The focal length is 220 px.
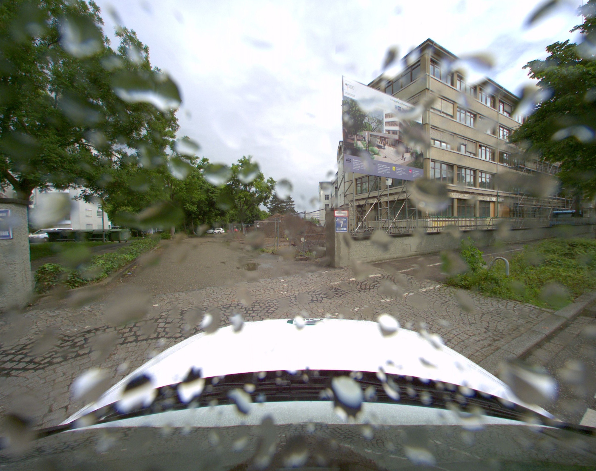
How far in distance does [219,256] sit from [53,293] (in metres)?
6.72

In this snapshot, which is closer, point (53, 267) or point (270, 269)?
point (53, 267)

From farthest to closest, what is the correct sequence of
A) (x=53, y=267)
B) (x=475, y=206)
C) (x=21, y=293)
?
(x=475, y=206)
(x=53, y=267)
(x=21, y=293)

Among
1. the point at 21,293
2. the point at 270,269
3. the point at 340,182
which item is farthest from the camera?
the point at 340,182

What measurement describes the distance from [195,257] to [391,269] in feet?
29.3

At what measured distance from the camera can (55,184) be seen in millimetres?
8191

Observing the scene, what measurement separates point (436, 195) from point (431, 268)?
2287cm

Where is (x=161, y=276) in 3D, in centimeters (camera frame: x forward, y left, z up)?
(634, 399, -119)

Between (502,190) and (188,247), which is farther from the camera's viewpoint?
(502,190)

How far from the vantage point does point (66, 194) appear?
145 feet

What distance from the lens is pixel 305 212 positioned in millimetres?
9388

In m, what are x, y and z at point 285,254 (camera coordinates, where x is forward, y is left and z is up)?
(11.09, 0.86, -0.98)

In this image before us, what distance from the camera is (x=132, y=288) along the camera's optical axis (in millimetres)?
5168

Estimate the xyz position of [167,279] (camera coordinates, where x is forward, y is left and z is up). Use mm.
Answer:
(5965, 3595, -1204)

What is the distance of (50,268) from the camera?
459 cm

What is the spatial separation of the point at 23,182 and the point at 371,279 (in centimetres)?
2069

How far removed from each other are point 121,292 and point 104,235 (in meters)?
24.5

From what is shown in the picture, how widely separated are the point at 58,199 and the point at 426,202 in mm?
65325

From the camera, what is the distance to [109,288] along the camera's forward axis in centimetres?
505

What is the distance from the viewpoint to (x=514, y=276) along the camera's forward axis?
521 cm

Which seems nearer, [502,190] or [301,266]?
[301,266]

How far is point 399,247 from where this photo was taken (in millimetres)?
9101

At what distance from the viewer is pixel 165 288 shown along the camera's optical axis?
17.4ft
